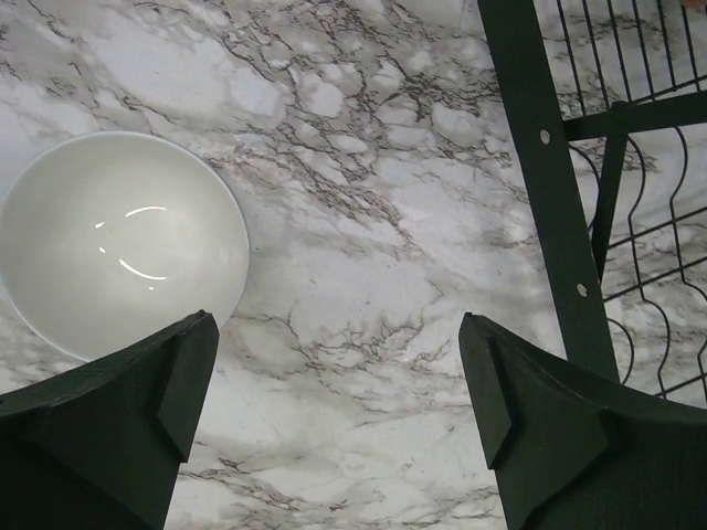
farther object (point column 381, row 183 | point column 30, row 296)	point column 381, row 183
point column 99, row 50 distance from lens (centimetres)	25.3
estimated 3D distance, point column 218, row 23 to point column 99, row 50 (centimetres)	7.1
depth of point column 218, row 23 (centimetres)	26.2
